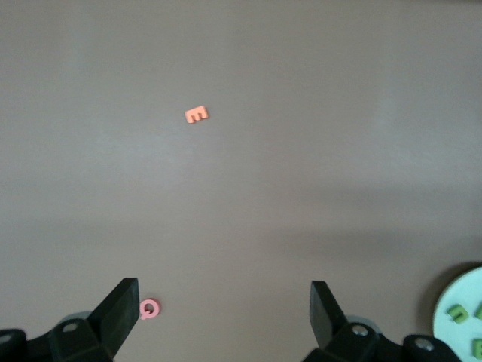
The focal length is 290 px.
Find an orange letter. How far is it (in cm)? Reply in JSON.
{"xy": [196, 115], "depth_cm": 47.2}
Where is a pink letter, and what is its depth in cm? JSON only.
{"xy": [149, 309], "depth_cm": 49.6}
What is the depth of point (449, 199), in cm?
46.5
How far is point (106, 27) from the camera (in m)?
0.48
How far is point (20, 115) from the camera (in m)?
0.49
